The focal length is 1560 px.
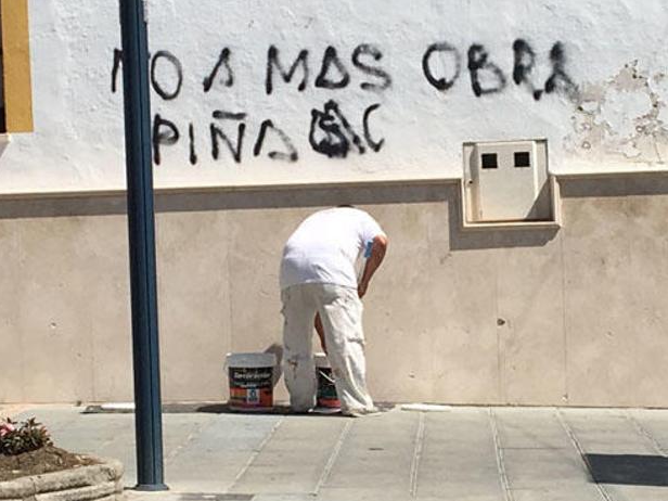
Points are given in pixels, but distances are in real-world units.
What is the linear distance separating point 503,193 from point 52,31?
4070 mm

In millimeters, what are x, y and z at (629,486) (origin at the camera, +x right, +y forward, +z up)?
(1761, 9271, -1406)

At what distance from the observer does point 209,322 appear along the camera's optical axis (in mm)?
13103

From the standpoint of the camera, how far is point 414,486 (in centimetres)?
940

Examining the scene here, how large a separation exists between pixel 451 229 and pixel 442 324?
791 mm

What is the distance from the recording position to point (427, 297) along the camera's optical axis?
1289 cm

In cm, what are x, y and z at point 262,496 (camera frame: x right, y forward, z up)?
(-41, 905, -142)

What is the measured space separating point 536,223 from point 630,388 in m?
1.56

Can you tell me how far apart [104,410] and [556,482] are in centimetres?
463

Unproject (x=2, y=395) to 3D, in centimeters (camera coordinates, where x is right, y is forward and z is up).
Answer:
(-279, 1327, -122)

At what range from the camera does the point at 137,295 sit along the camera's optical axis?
9.25m

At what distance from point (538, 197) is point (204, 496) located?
16.3ft

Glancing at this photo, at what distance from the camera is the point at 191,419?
39.8ft

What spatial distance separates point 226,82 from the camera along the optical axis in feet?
43.5

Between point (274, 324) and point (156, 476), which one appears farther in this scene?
point (274, 324)

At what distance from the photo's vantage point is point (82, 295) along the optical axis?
43.3 feet

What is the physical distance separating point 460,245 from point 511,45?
5.68ft

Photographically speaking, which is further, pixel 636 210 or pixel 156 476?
pixel 636 210

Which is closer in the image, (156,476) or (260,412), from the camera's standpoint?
(156,476)

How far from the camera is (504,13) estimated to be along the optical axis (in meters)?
13.0

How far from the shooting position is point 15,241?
43.4 feet
